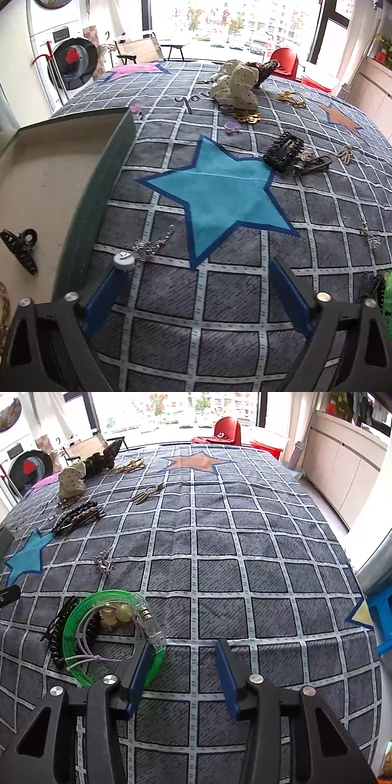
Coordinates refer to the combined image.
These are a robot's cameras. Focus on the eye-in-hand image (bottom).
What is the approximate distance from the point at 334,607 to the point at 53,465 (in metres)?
2.158

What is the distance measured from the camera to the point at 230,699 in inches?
2.84

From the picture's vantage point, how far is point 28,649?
0.386ft

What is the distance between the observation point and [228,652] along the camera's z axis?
0.316 ft

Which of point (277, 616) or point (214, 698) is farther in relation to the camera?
point (277, 616)

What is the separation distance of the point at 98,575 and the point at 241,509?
0.183 meters

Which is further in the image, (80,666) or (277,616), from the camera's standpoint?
(277,616)

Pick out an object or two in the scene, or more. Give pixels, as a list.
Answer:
- green bangle (115, 633)

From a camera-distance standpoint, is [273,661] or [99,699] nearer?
[99,699]

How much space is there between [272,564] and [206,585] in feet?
0.230

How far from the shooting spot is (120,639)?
0.424ft

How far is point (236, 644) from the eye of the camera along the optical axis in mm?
128

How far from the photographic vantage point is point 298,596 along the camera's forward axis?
15.0 cm

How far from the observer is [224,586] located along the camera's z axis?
15.5 centimetres

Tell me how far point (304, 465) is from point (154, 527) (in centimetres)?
212.3

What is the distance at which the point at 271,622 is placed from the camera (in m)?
0.138

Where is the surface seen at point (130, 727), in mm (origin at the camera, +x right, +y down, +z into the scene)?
(-43, 95, 95)

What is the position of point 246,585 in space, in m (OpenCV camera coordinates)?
(0.043, -0.002, 0.154)
